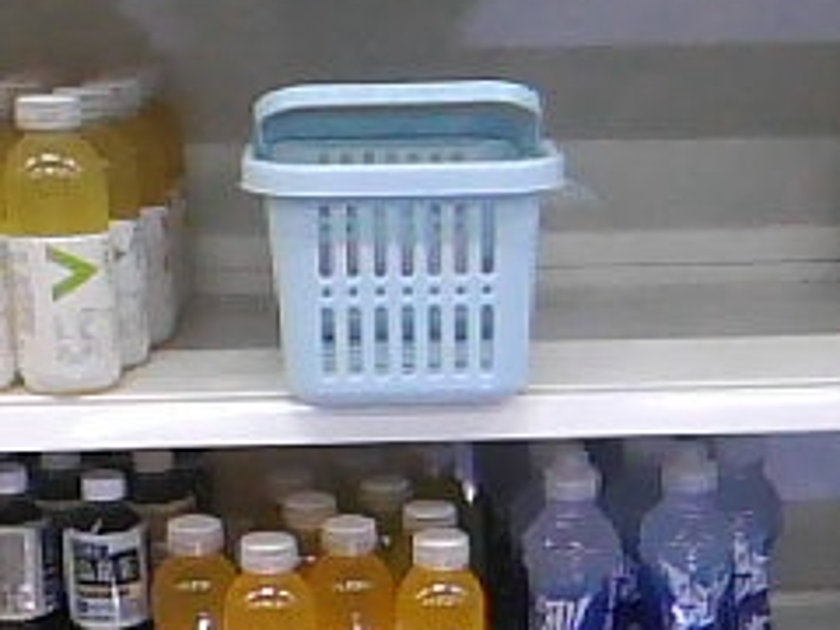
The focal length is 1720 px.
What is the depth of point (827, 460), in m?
1.434
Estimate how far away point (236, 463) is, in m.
1.262
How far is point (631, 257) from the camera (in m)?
1.441
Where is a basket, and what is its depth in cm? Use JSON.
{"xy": [404, 253], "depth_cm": 95.7}
